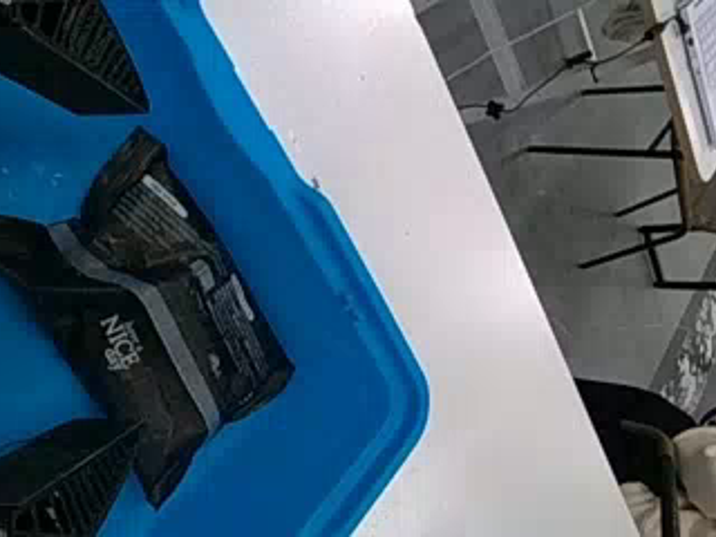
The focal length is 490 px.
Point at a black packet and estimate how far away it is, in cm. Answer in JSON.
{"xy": [128, 278], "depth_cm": 18.5}
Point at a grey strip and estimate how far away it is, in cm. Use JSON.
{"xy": [81, 260], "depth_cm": 18.3}
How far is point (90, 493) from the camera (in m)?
0.129
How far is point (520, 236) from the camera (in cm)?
168.0
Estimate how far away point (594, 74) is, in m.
0.881
